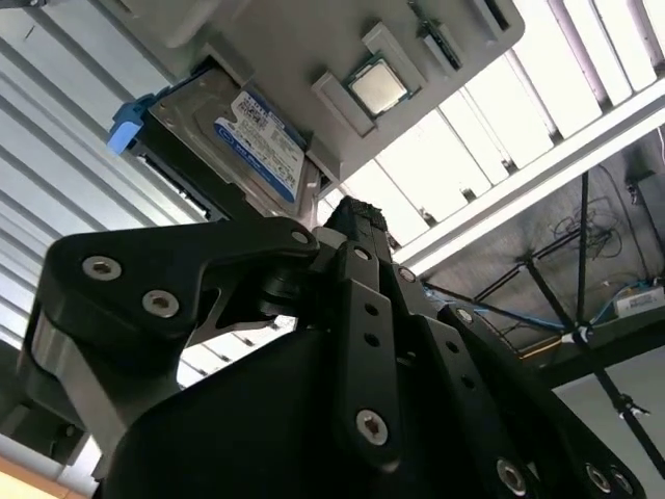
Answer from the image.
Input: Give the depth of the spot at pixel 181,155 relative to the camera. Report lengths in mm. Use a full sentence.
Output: The estimated depth of the spot at pixel 181,155 from the camera is 180 millimetres.
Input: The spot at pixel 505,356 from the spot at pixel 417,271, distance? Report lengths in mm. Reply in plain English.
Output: Straight-line distance, the spot at pixel 505,356 to the spot at pixel 417,271: 295 millimetres.
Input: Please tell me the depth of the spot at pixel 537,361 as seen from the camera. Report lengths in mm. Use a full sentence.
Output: Judging by eye, the spot at pixel 537,361 is 1576 millimetres from the camera.
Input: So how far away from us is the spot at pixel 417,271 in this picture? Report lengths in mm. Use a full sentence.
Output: The camera is separated from the spot at pixel 417,271 by 399 millimetres.
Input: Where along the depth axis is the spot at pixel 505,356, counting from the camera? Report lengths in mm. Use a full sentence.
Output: The estimated depth of the spot at pixel 505,356 from the camera is 106 millimetres.
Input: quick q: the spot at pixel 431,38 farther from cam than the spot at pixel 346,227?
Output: Yep.
